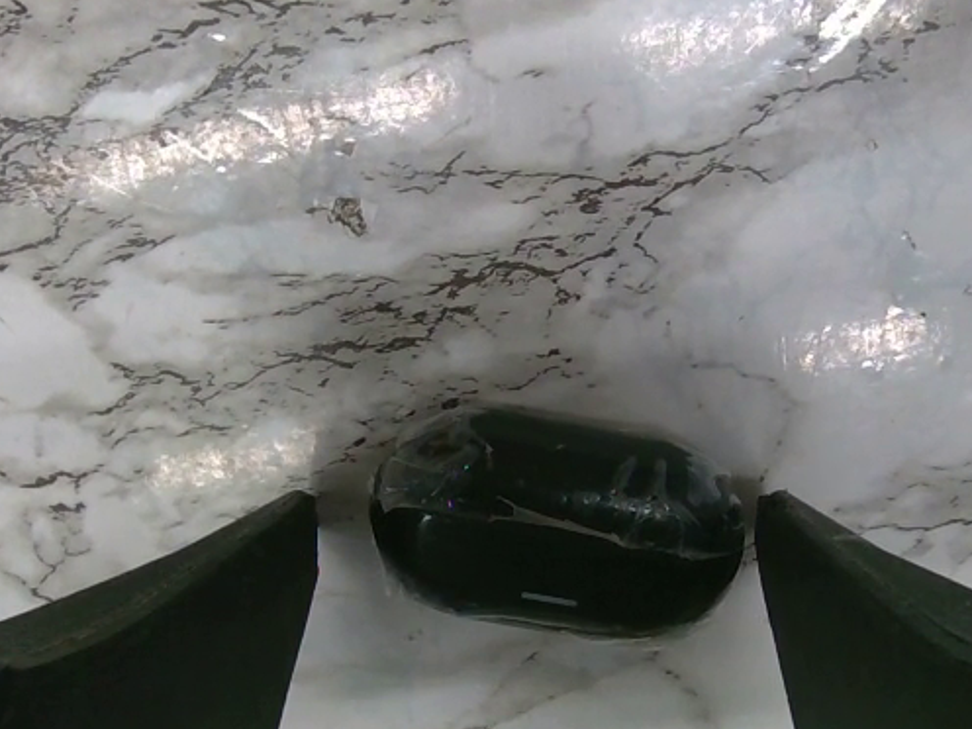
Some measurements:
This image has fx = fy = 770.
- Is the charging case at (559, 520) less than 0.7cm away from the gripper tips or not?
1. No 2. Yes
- 1
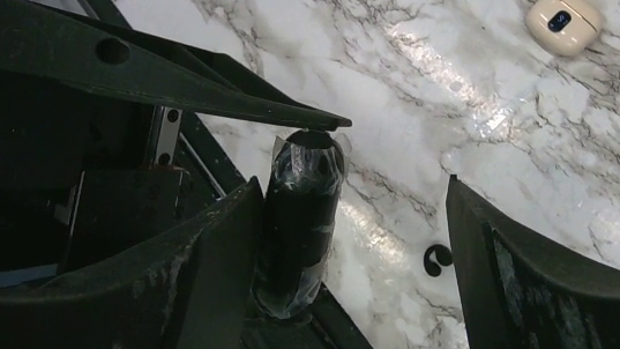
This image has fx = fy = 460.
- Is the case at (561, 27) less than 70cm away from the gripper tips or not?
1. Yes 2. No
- 1
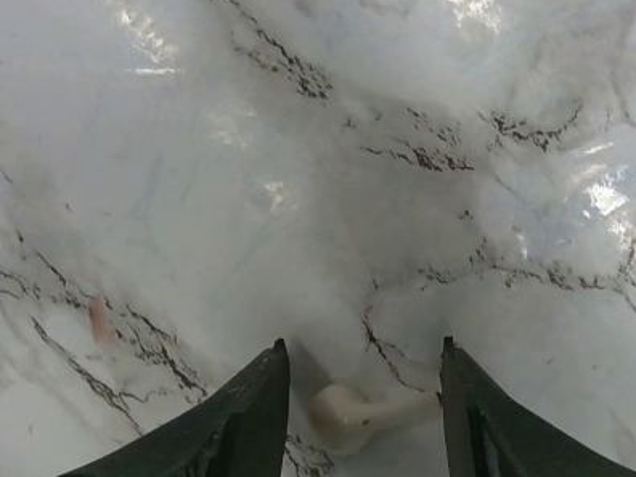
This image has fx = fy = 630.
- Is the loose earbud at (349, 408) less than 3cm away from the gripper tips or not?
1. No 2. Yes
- 2
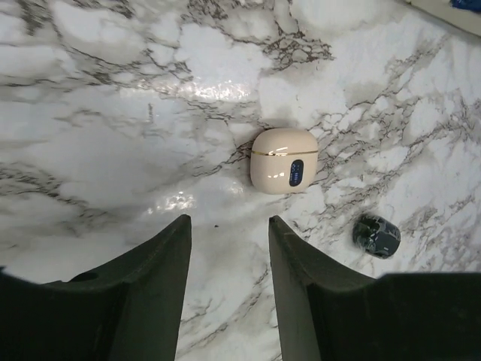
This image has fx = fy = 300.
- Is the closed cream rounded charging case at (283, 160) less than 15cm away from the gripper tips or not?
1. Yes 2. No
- 1
